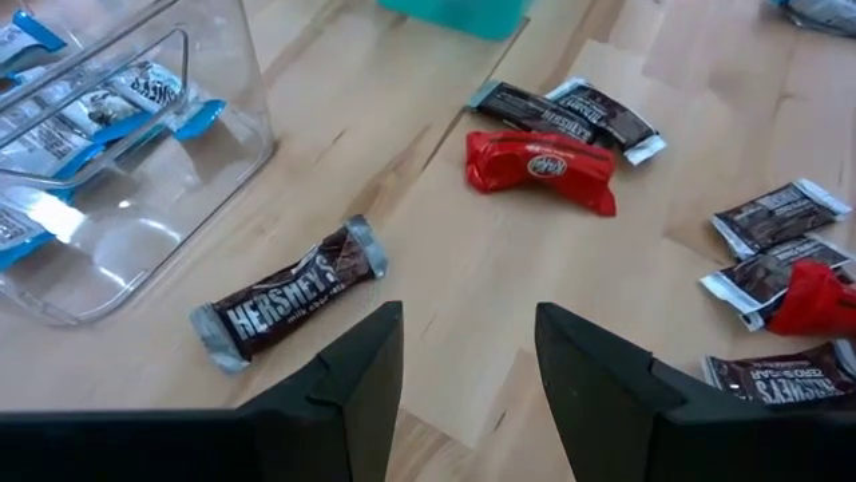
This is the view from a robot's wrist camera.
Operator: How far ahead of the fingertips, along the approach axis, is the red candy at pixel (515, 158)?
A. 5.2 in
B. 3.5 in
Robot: A
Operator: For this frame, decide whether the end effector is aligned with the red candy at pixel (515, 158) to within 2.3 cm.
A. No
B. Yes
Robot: A
